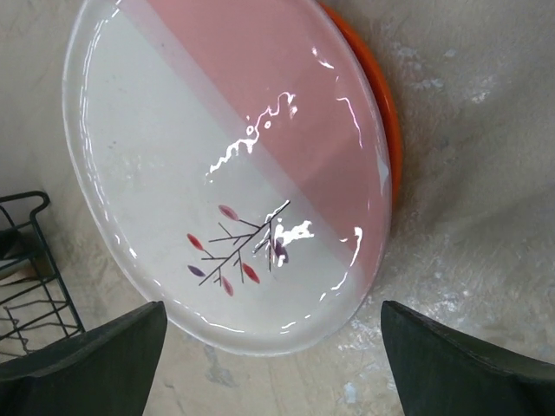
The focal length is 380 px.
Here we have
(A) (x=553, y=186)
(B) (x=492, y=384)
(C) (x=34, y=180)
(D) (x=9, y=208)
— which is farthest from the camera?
(D) (x=9, y=208)

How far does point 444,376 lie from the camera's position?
9.0 centimetres

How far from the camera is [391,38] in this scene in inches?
6.04

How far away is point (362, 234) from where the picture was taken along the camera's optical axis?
0.509ft

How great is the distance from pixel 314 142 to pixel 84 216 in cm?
24.6

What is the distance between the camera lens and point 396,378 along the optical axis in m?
0.13

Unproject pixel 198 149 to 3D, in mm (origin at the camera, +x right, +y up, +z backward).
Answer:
(-41, 30, -195)

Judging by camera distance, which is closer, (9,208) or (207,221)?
(207,221)

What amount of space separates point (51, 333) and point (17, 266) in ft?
0.42

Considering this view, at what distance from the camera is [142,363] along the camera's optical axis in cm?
11.8

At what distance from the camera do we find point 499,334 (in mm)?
168

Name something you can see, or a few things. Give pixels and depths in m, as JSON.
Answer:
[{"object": "red plate", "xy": [388, 113], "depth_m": 0.142}]

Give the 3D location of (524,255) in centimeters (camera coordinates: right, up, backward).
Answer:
(10.1, -1.9, -15.3)

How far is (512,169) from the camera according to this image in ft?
0.48

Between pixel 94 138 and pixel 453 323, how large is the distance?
23.2cm

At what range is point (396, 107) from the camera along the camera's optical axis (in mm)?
161

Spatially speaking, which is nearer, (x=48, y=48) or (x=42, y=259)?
(x=48, y=48)

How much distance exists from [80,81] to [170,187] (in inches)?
3.36
